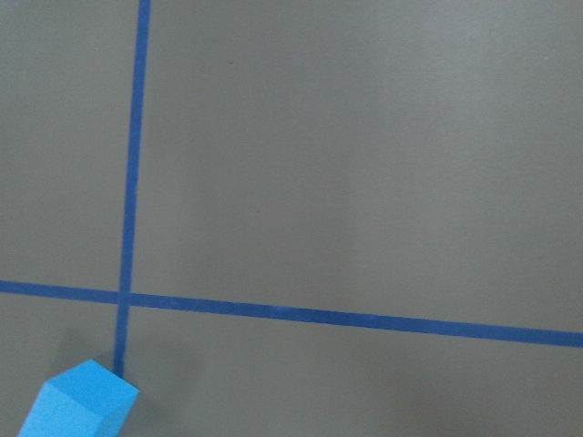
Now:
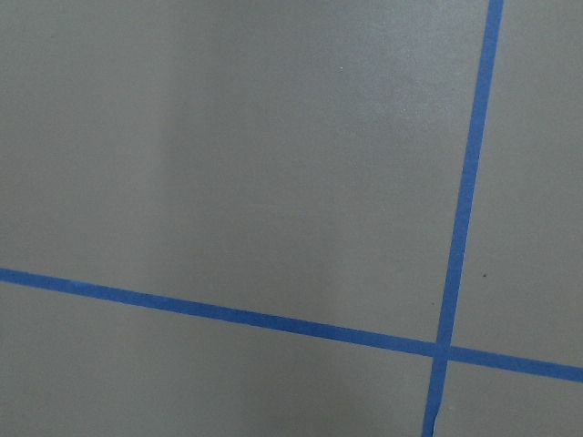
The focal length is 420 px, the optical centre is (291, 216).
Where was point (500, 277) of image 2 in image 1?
out of view
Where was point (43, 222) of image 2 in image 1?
[188, 253]
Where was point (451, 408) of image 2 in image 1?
out of view
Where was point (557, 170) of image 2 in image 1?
out of view
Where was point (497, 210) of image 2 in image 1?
out of view
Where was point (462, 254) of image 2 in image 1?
out of view
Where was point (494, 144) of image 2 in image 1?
out of view
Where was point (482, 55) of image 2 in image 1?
out of view
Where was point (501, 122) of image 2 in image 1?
out of view
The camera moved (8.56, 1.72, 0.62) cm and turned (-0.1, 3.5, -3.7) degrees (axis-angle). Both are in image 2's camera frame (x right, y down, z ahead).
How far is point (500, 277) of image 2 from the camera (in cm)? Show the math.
Match in image 1: out of view, so can't triangulate
Estimated depth ≈ 29.5 cm
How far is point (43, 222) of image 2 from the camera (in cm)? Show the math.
Match in image 1: (188, 253)
Lens distortion: small
Without the rotation = (188, 253) rotated by (0.1, -3.5, 3.7) degrees = (158, 245)
Shift in x = 158 − 43 = 115 px
Pixels from centre = 158 − 291 = -133 px
Depth = (focal length × move right − pixels from centre × move ahead) ÷ shift = (420 × 8.56 − (-133) × 0.62) ÷ 115 = (3595.2 − (-82.46)) ÷ 115 = 3677.66 ÷ 115 = 32.0 cm
